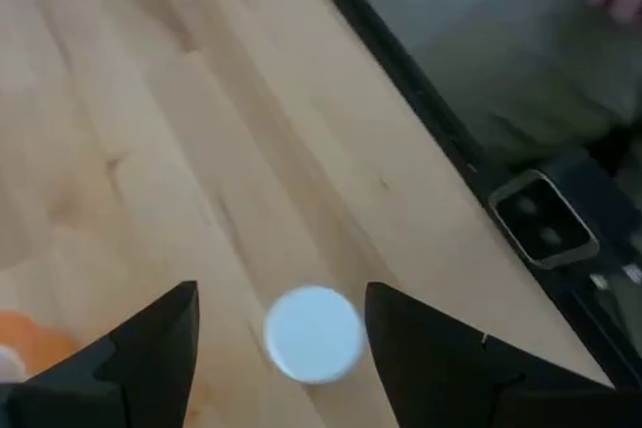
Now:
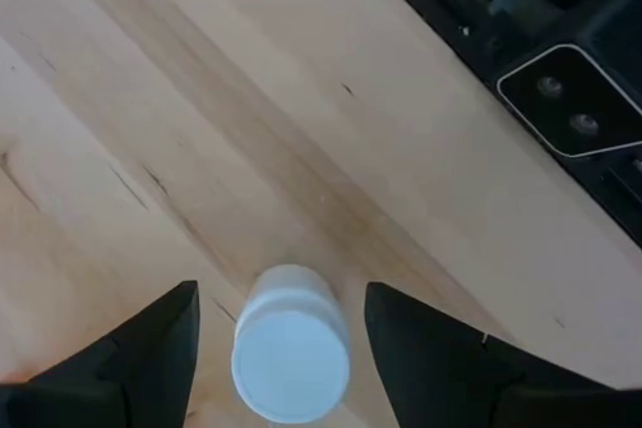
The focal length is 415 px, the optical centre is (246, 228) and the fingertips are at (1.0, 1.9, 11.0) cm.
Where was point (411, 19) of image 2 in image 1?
[436, 151]
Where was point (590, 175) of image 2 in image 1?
[555, 288]
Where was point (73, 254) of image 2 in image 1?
[138, 248]
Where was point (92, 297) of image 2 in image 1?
[140, 284]
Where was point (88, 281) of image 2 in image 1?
[143, 271]
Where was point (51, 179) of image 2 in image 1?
[143, 188]
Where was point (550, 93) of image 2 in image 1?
[527, 211]
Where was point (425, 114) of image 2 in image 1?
[437, 218]
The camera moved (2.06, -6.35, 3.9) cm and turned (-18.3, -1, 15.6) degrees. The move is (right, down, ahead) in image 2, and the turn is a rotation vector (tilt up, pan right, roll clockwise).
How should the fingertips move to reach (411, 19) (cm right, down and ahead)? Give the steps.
Same point in image 1: (436, 151)
Lens distortion: small
Corrected for the turn = (436, 151) rotated by (18.3, 1, -15.6) degrees = (421, -61)
Shift in y = -61 - 19 = -80 px
Pixels from centre = -61 - 228 = -289 px
Depth = (focal length * move down - pixels from centre * move ahead) / shift = (415 * (-6.35) - (-289) * 3.9) / (-80) = (-2635.25 - (-1127.1)) / (-80) = -1508.15 / (-80) = 18.9 cm
Right of the camera = (x - centre x) * depth / focal length = (411 - 246) * 18.9 / 415 = 7.5 cm
Down from the camera = (y - centre y) * depth / focal length = (19 - 228) * 18.9 / 415 = -9.5 cm
Offset = (right, down, depth) - fingertips = (7.5, -9.5, 18.9) - (1.0, 1.9, 11.0) = (6.5, -11.4, 7.9) cm
Between the fingers? no
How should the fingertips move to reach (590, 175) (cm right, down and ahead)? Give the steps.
Same point in image 1: (555, 288)
Lens distortion: small
Corrected for the turn = (555, 288) rotated by (18.3, 1, -15.6) degrees = (565, 64)
Shift in y = 64 - 175 = -111 px
Pixels from centre = 64 - 228 = -164 px
Depth = (focal length * move down - pixels from centre * move ahead) / shift = (415 * (-6.35) - (-164) * 3.9) / (-111) = (-2635.25 - (-639.6)) / (-111) = -1995.65 / (-111) = 18.0 cm
Right of the camera: about 15.2 cm
Down from the camera: about -2.3 cm
Offset = (right, down, depth) - fingertips = (15.2, -2.3, 18.0) - (1.0, 1.9, 11.0) = (14.2, -4.2, 7.0) cm
Between the fingers? no
